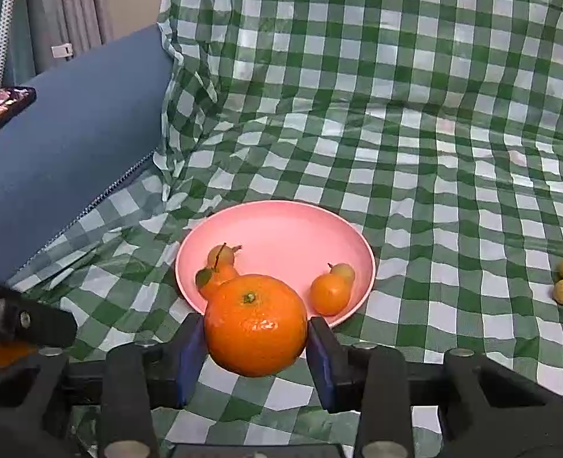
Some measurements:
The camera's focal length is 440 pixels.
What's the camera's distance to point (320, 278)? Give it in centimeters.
That's 40.7 cm.
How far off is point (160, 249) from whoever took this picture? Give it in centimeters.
That's 46.2 cm.
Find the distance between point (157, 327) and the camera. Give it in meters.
Roughly 0.381 m from the viewpoint.
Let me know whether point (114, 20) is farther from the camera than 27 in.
Yes.
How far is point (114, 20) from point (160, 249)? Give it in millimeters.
Close to 926 mm.
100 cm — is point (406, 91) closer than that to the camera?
Yes.
